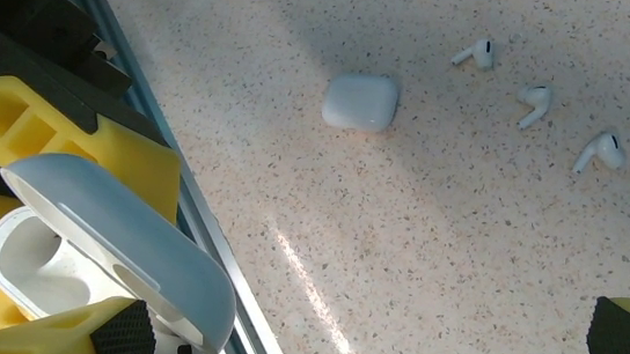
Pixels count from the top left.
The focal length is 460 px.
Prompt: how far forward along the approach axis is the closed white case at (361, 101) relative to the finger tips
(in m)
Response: approx. 0.262 meters

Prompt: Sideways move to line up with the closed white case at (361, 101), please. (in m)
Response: 0.004 meters to the left

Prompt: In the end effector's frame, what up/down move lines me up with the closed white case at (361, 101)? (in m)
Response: 0.046 meters down

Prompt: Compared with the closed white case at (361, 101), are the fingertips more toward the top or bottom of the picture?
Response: bottom

